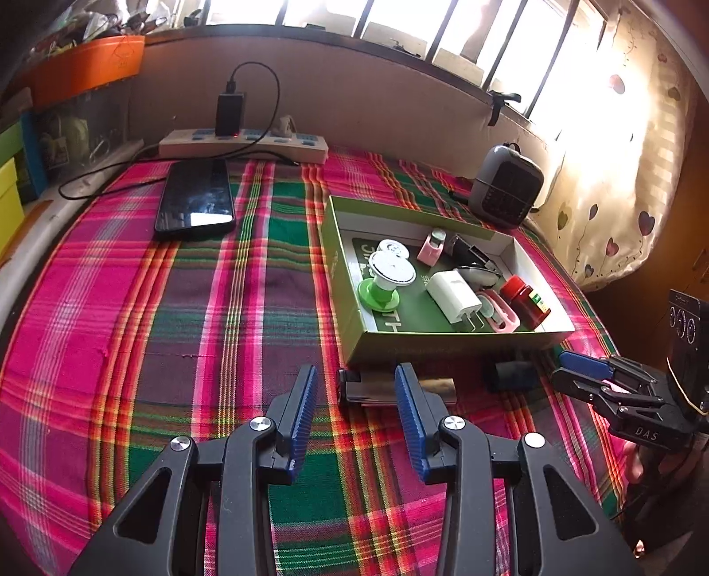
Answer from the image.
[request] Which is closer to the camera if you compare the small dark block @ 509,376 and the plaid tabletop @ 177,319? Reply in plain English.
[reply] Of the small dark block @ 509,376 and the plaid tabletop @ 177,319, nearest the camera position is the plaid tabletop.
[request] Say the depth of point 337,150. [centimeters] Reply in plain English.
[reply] In camera coordinates, point 337,150 has a depth of 43.3 centimeters.
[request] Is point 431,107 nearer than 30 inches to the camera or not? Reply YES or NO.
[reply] YES
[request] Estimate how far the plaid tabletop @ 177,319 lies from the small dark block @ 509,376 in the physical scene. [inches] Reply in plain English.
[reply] The distance separating the small dark block @ 509,376 and the plaid tabletop @ 177,319 is roughly 9.4 inches.
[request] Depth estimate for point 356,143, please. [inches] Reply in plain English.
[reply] From the lens, point 356,143 is about 18.1 inches away.
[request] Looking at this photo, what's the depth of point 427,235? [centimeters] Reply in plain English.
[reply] The camera is separated from point 427,235 by 27.8 centimeters.
